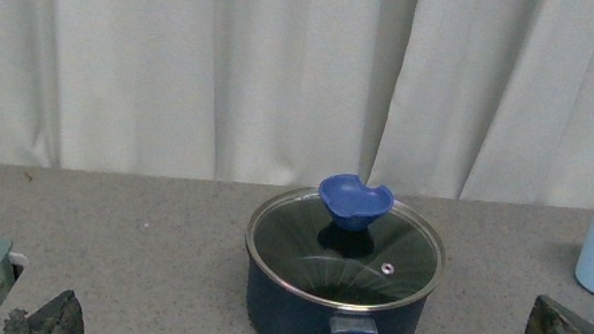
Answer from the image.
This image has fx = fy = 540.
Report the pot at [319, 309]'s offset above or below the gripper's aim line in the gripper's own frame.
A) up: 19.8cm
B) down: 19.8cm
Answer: B) down: 19.8cm
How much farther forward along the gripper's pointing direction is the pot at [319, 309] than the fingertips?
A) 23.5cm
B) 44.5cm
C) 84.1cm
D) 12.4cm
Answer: A) 23.5cm
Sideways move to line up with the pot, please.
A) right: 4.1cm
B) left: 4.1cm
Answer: A) right: 4.1cm
